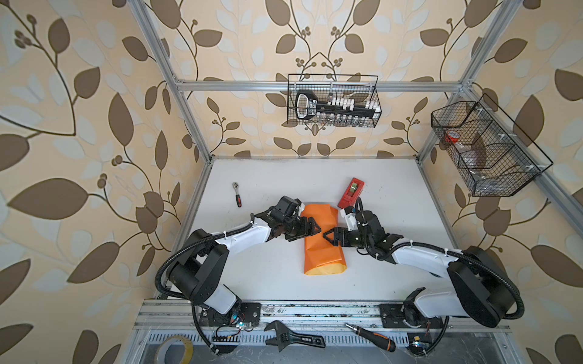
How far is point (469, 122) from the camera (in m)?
0.860
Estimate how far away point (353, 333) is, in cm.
71.5
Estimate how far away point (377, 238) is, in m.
0.692
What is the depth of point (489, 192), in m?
0.674
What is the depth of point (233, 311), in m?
0.655
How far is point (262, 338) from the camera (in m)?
0.716
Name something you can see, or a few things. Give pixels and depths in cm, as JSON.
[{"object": "clear packing tape roll", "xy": [160, 355], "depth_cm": 65.5}, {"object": "red cap in basket", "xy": [452, 138], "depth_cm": 81.9}, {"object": "small red-handled ratchet wrench", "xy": [235, 185], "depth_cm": 109.7}, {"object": "aluminium front rail", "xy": [288, 321], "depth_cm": 74.3}, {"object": "black socket set holder", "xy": [307, 106], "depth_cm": 85.7}, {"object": "black orange screwdriver", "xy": [380, 340], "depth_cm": 69.0}]
